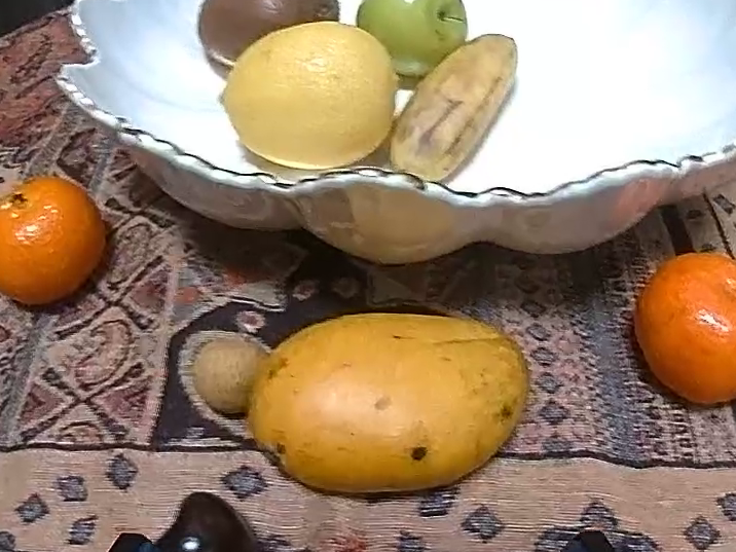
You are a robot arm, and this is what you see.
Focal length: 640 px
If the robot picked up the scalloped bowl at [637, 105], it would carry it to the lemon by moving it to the left in the frame.
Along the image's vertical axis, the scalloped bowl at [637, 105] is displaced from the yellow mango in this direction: up.
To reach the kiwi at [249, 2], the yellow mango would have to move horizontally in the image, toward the left.
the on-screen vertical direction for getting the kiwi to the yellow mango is down
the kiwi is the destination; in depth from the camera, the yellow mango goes farther
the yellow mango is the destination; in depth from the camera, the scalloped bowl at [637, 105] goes closer
